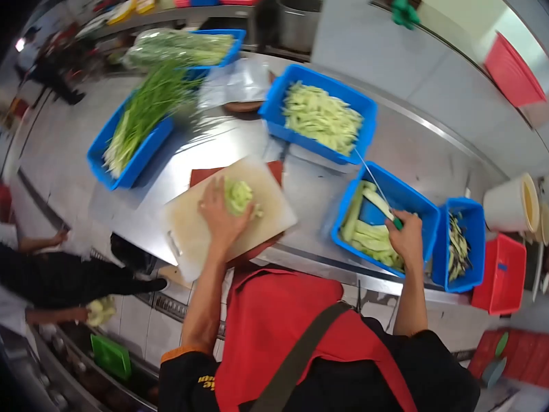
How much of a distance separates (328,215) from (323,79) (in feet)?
1.346

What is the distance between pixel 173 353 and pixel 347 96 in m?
0.782

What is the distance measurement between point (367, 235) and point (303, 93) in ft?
1.485

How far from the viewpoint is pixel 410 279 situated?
0.359 meters

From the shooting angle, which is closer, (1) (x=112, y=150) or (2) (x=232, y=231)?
(2) (x=232, y=231)

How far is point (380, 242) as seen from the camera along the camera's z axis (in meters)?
0.532

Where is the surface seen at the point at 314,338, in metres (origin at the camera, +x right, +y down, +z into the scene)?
(0.051, 0.181, 0.244)

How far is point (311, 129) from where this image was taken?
57.4 cm

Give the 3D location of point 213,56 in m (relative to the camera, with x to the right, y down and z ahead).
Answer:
(-0.213, -0.496, 0.554)

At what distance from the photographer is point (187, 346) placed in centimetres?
30.2

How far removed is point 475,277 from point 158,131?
114.7 cm

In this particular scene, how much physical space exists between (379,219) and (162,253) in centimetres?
65.3

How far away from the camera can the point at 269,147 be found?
1.988ft

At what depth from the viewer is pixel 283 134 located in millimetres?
571

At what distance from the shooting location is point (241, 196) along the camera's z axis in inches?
21.40

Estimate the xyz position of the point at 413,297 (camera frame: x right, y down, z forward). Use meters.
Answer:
(0.284, 0.191, 0.339)

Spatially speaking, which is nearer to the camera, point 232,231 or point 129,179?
point 232,231

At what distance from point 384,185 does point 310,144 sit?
0.800 ft

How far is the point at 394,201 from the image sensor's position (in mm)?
580

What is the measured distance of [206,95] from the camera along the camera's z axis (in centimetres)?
59.0
